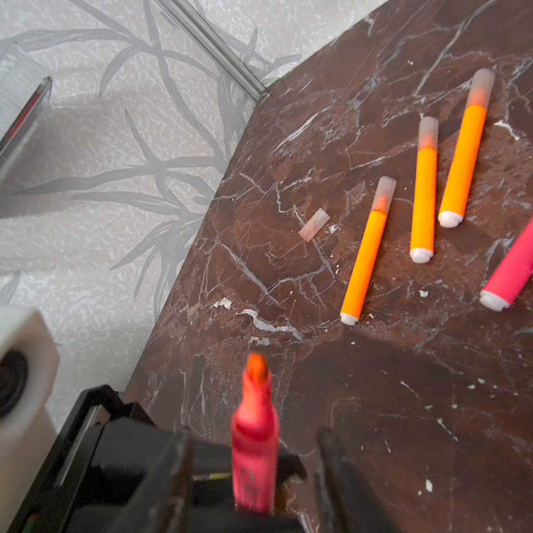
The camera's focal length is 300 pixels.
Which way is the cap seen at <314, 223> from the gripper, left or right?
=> Right
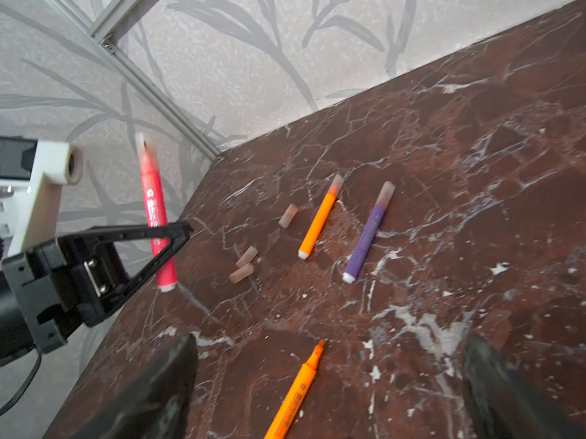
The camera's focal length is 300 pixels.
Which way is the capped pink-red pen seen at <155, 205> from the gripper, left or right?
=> Left
